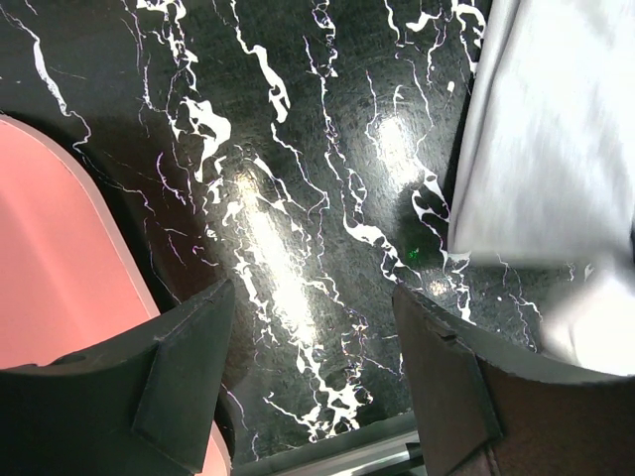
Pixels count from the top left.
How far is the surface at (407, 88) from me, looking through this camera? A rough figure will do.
approx. 27 cm
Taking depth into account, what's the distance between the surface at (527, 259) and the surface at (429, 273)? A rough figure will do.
approx. 8 cm
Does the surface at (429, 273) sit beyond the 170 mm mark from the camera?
yes
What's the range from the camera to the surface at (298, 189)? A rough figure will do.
approx. 29 cm
